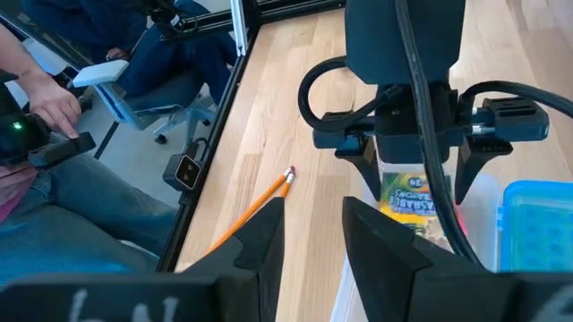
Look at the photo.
Under 6 inches from my fingertips to the blue lid at <535, 218>? (Y/N) Answer: N.
